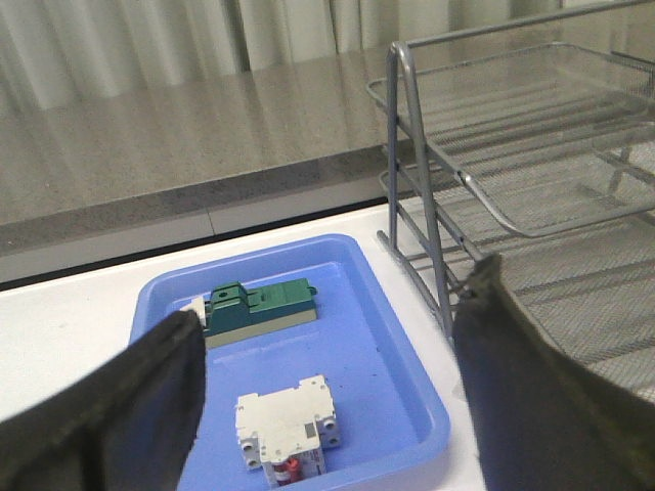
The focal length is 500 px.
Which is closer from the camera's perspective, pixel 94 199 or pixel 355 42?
pixel 94 199

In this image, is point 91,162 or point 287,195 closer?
point 287,195

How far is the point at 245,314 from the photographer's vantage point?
1.681ft

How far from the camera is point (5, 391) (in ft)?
1.692

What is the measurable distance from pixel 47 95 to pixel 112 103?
15.2 centimetres

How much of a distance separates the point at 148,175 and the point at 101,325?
22.8cm

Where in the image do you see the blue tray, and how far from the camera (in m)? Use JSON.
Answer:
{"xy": [384, 339], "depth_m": 0.474}

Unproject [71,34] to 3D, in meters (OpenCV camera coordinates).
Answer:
(-0.552, -0.405, 1.087)

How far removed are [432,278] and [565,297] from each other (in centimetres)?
13.4

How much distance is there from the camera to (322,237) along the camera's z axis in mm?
625

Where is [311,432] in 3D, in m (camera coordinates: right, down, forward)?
(-0.012, 0.155, 0.374)

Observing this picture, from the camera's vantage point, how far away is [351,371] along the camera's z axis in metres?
0.465

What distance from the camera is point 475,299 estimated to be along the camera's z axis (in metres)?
0.104

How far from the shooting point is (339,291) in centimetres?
57.5

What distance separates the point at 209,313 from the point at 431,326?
225mm

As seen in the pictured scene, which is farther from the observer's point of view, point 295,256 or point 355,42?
point 355,42

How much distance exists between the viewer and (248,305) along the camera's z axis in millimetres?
521

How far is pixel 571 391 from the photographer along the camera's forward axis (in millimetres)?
74
